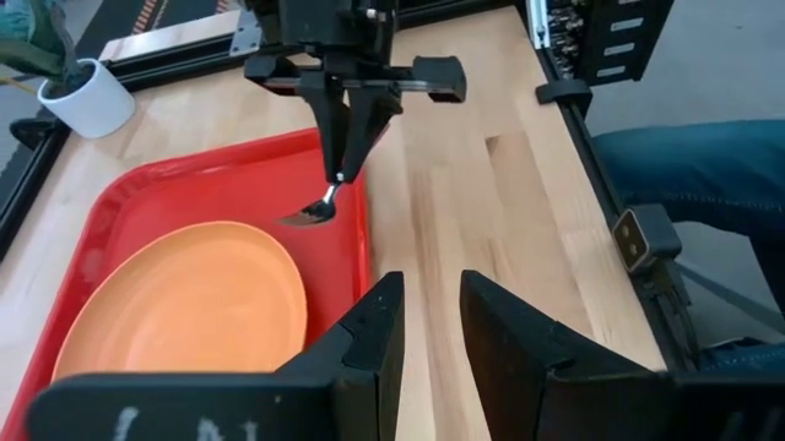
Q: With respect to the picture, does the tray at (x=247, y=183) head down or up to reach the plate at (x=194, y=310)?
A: Down.
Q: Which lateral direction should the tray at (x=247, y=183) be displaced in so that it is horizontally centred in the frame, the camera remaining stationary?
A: Right.
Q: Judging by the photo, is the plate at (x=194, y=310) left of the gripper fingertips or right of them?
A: Left.
